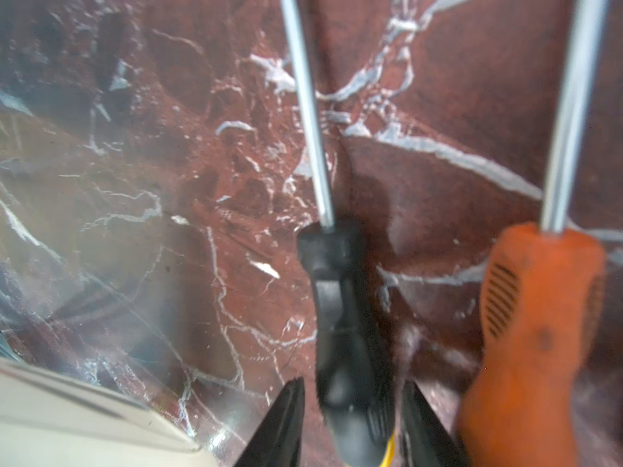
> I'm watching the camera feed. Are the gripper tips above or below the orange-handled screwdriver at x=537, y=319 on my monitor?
In the photo, the gripper tips are below the orange-handled screwdriver at x=537, y=319.
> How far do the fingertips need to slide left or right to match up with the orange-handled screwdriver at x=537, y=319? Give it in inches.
Approximately 1.5 inches right.
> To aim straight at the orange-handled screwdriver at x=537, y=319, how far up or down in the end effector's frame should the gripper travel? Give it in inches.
1.9 inches up.
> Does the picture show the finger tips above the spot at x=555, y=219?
No.
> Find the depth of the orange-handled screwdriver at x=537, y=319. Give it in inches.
Estimated at 2.2 inches.
